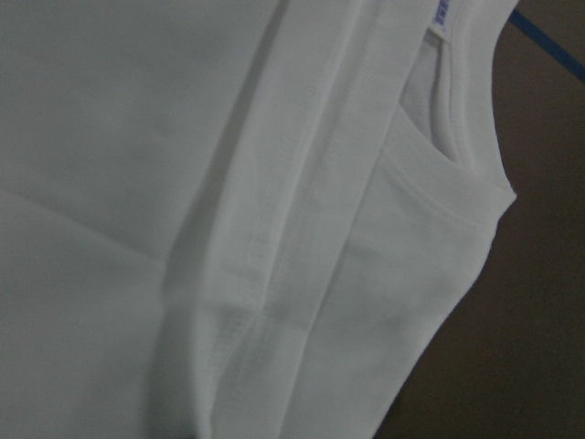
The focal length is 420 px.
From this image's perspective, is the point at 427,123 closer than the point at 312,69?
No

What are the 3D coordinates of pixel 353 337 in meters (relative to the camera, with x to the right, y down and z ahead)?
(0.024, 0.047, 0.167)

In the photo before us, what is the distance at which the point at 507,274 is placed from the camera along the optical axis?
201 millimetres

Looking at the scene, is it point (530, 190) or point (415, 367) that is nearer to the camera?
point (415, 367)

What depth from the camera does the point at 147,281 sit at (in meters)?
0.143

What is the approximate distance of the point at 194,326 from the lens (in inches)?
5.74

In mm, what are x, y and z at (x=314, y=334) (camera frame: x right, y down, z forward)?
(8, 45, 162)

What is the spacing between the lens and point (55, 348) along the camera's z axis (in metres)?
0.131

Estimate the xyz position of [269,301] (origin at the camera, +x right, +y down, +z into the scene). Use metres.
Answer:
(-0.009, 0.031, 0.156)

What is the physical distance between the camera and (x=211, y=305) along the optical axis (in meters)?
0.149

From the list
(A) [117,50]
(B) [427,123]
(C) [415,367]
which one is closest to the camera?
(A) [117,50]

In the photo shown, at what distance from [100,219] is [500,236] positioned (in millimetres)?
176

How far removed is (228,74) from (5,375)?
0.127 m

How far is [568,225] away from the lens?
0.220 m

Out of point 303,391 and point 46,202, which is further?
point 303,391

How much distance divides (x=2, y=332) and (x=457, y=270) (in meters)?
0.172

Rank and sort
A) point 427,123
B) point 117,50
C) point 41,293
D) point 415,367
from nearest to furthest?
point 41,293
point 117,50
point 415,367
point 427,123

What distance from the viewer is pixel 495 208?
20.0 centimetres

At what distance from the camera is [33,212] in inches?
5.32

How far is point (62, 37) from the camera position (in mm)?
147

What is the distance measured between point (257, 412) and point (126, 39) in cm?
14.2

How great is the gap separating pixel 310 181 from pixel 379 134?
1.61 inches

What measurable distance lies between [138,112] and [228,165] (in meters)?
0.037
